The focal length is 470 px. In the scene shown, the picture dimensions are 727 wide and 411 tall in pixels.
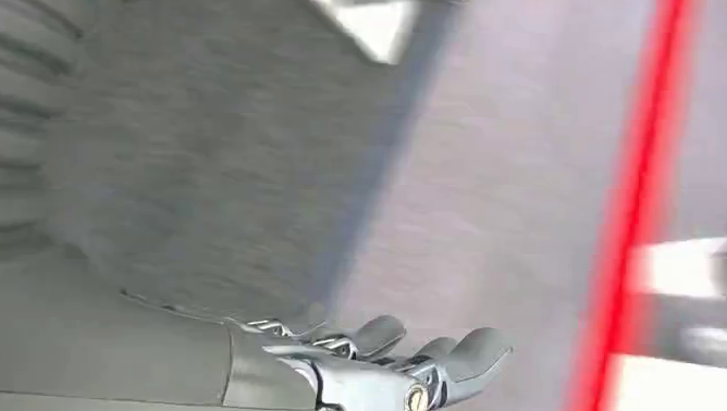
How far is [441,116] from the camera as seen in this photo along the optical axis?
166.2 cm

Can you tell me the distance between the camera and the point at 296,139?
1320 mm

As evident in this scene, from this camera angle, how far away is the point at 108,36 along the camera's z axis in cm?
106.1

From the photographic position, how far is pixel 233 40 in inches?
48.63

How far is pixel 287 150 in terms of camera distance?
1.299m

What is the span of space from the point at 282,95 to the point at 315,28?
24.0cm

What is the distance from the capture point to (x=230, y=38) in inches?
48.45

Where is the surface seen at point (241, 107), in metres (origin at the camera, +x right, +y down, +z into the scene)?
(-0.316, -0.253, 1.232)

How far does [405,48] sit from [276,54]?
1.595ft

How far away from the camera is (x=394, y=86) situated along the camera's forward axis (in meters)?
1.548

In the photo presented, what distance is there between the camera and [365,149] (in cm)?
145.4

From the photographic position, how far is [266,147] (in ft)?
4.142

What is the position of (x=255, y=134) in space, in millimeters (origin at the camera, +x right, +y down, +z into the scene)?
(-284, -186, 1249)

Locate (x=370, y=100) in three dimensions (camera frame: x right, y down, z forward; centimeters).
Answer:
(2.2, -32.6, 148.5)

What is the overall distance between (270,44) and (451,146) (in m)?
0.715
